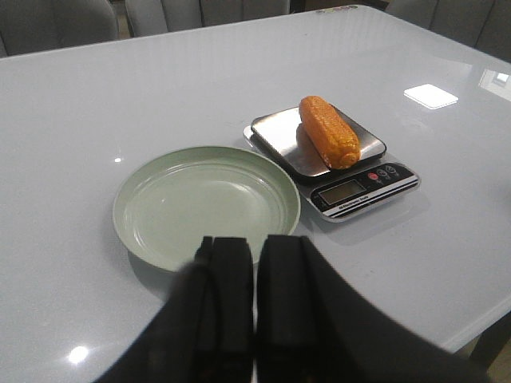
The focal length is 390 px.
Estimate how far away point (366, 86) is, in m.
0.714
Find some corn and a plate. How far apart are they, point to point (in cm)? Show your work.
Corn: pixel (334, 140), depth ≈ 43.6 cm
Plate: pixel (194, 193), depth ≈ 45.9 cm
Offset in the image plane ≈ 17.1 cm
Depth offset = 45.9 - 43.6 = 2.3 cm
Distance = √(offset in the image plane² + depth offset²) = √(17.1² + 2.3²) = 17.3 cm
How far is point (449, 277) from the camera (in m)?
0.392
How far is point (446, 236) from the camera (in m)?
0.434
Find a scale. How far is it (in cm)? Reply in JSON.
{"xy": [341, 195], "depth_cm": 44.2}
